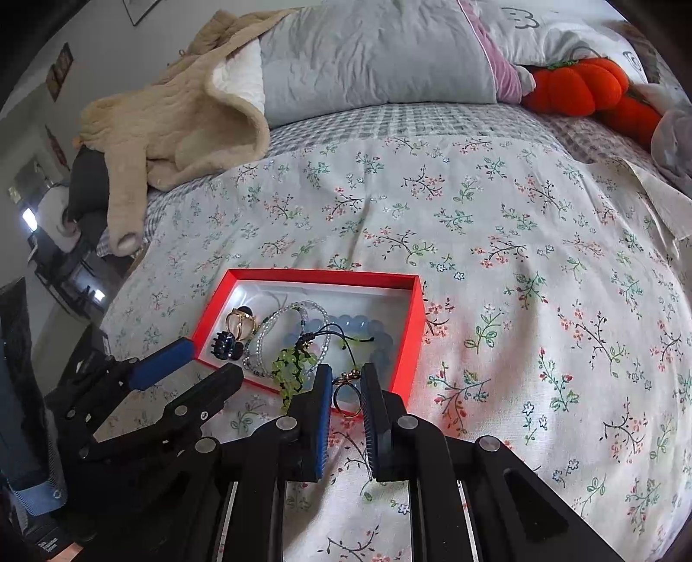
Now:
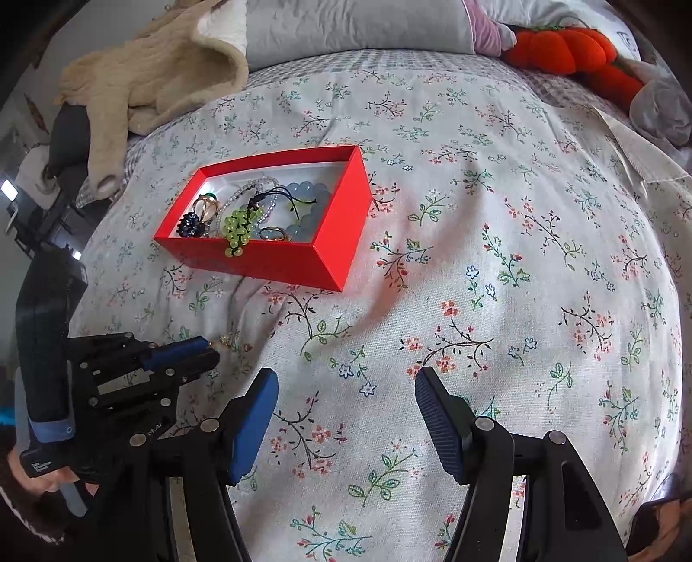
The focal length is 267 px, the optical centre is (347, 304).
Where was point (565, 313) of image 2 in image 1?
[606, 427]
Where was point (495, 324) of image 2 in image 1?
[544, 451]
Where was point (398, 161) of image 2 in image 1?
[448, 265]
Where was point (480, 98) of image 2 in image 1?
[518, 168]
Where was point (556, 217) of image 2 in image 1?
[603, 318]
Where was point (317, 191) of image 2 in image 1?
[373, 330]
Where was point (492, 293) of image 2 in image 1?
[544, 423]
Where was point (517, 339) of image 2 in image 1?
[562, 462]
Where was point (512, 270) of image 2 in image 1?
[563, 393]
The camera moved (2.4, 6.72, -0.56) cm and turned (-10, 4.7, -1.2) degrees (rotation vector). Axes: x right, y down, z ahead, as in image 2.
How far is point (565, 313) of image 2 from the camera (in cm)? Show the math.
Same point in image 1: (606, 427)
Lens distortion: too large to triangulate
Estimated depth: about 14.4 cm
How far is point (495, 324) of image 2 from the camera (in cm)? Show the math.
Same point in image 1: (544, 451)
Lens distortion: too large to triangulate
Estimated depth: about 15.7 cm
